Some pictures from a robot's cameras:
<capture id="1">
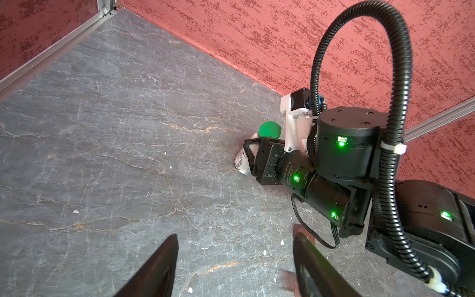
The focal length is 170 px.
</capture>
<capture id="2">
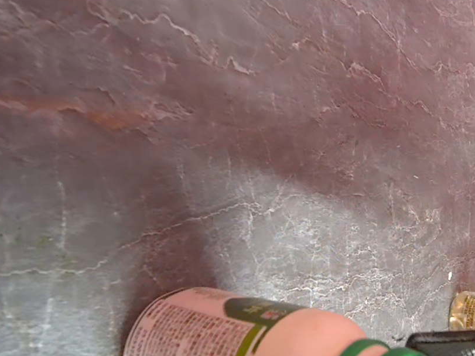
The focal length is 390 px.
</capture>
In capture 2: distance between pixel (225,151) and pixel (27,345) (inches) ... 4
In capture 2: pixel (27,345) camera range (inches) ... 6
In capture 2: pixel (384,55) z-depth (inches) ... 11
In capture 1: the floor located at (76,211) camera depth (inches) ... 9
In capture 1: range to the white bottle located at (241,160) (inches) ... 14
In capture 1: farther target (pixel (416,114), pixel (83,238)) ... pixel (416,114)
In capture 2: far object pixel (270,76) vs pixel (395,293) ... pixel (395,293)
